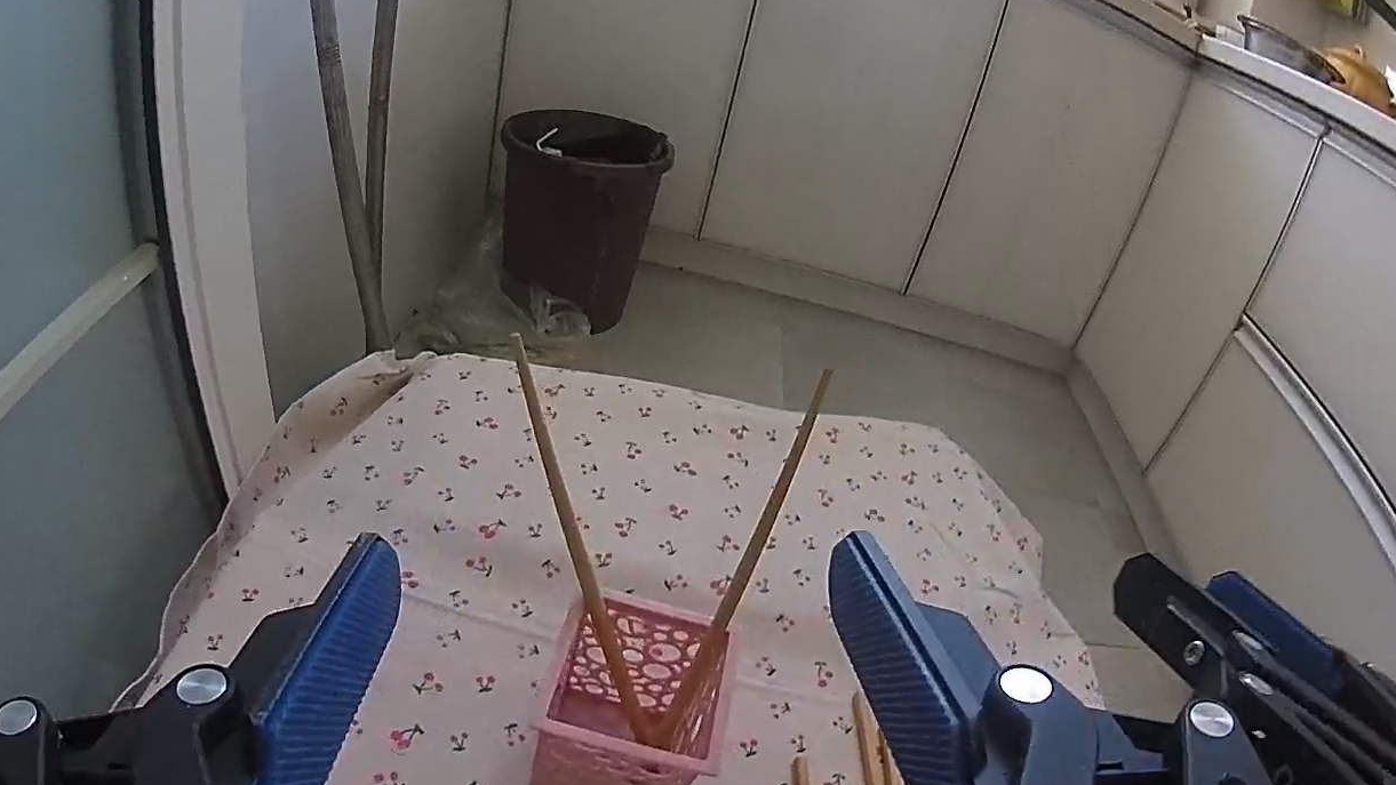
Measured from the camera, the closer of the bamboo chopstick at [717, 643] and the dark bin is the bamboo chopstick.
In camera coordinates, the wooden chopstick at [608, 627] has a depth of 305 mm.
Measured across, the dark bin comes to 215 mm.
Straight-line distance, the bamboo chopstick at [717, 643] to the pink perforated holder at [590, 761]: 77 mm.
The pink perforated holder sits 269 mm from the camera.
